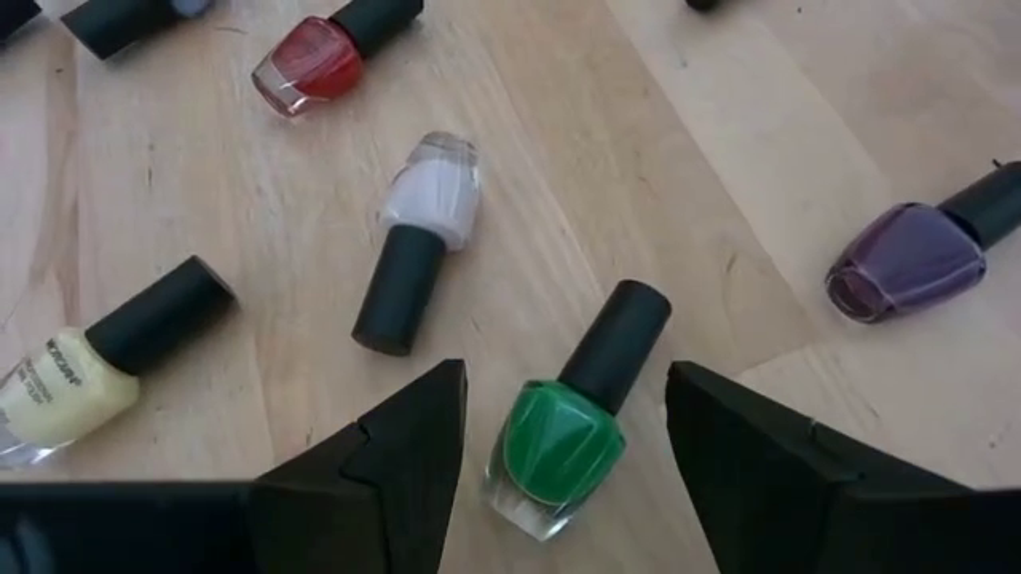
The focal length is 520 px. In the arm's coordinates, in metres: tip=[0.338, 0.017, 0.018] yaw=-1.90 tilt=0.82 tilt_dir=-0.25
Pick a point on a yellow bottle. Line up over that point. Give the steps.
Yellow bottle: at (104, 359)
Where the gripper would land: (562, 383)
Gap right in the image: about -0.112 m
Gap up in the image: about 0.008 m
Image right, in the arm's axes = (cos(yaw), sin(yaw)) = (cos(-1.90), sin(-1.90)) = (-0.323, -0.946)
Image up, in the arm's axes = (-sin(yaw), cos(yaw)) = (0.946, -0.323)
Move = gap right * image right + gap up * image up = -0.112 * (-0.323, -0.946) + 0.008 * (0.946, -0.323) = (0.044, 0.103) m
New position = tip + move = (0.338, 0.017) + (0.044, 0.103) = (0.382, 0.120) m
Distance to move = sqrt(0.044^2 + 0.103^2) = 0.112 m
Lined up to begin with (within 0.02 m)? 0.112 >= 0.02, so no
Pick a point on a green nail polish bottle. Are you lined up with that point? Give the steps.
Green nail polish bottle: at (568, 418)
Where the gripper would land: (562, 383)
Gap right in the image: about 0.002 m
Gap up in the image: about -0.008 m
Image right, in the arm's axes = (cos(yaw), sin(yaw)) = (cos(-1.90), sin(-1.90)) = (-0.323, -0.946)
Image up, in the arm's axes = (-sin(yaw), cos(yaw)) = (0.946, -0.323)
Move = gap right * image right + gap up * image up = 0.002 * (-0.323, -0.946) + (-0.008) * (0.946, -0.323) = (-0.008, 0.001) m
New position = tip + move = (0.338, 0.017) + (-0.008, 0.001) = (0.330, 0.018) m
Distance to move = sqrt((-0.008)^2 + 0.001^2) = 0.008 m
Lined up (within 0.02 m)? 0.008 < 0.02, so yes
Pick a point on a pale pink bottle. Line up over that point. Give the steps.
Pale pink bottle: at (418, 236)
Where the gripper would land: (562, 383)
Gap right in the image: about -0.035 m
Gap up in the image: about 0.040 m
Image right, in the arm's axes = (cos(yaw), sin(yaw)) = (cos(-1.90), sin(-1.90)) = (-0.323, -0.946)
Image up, in the arm's axes = (-sin(yaw), cos(yaw)) = (0.946, -0.323)
Move = gap right * image right + gap up * image up = -0.035 * (-0.323, -0.946) + 0.040 * (0.946, -0.323) = (0.049, 0.020) m
New position = tip + move = (0.338, 0.017) + (0.049, 0.020) = (0.387, 0.037) m
Distance to move = sqrt(0.049^2 + 0.020^2) = 0.053 m
Lined up to begin with (within 0.02 m)? 0.053 >= 0.02, so no
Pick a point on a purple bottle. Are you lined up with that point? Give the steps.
Purple bottle: at (924, 252)
Where the gripper would land: (562, 383)
Gap right in the image: about 0.090 m
Gap up in the image: about 0.032 m
Image right, in the arm's axes = (cos(yaw), sin(yaw)) = (cos(-1.90), sin(-1.90)) = (-0.323, -0.946)
Image up, in the arm's axes = (-sin(yaw), cos(yaw)) = (0.946, -0.323)
Move = gap right * image right + gap up * image up = 0.090 * (-0.323, -0.946) + 0.032 * (0.946, -0.323) = (0.001, -0.095) m
New position = tip + move = (0.338, 0.017) + (0.001, -0.095) = (0.339, -0.078) m
Distance to move = sqrt(0.001^2 + (-0.095)^2) = 0.095 m
Lined up (within 0.02 m)? 0.095 >= 0.02, so no
